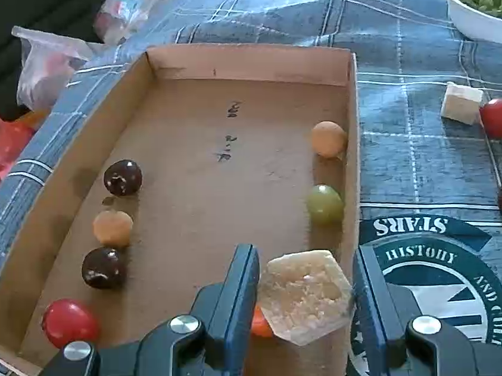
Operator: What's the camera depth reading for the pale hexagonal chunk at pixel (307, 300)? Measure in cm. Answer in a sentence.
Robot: The pale hexagonal chunk at pixel (307, 300) lies at roughly 10.9 cm from the camera.
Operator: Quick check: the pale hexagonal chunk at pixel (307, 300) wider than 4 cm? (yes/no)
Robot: no
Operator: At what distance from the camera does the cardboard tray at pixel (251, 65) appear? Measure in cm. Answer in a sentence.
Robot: From the lens, the cardboard tray at pixel (251, 65) is about 32.5 cm away.
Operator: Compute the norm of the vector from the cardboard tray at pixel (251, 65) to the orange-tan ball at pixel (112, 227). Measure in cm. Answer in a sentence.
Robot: In the real scene, the cardboard tray at pixel (251, 65) and the orange-tan ball at pixel (112, 227) are separated by 19.0 cm, point to point.
